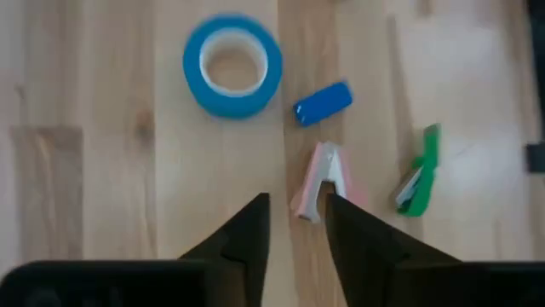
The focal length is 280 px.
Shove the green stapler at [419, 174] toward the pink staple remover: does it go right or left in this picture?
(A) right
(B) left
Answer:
B
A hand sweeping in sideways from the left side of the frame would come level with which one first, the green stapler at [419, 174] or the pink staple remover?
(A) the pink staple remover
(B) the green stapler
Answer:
A
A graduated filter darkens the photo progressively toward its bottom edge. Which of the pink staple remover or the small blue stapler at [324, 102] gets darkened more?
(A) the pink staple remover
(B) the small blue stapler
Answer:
A
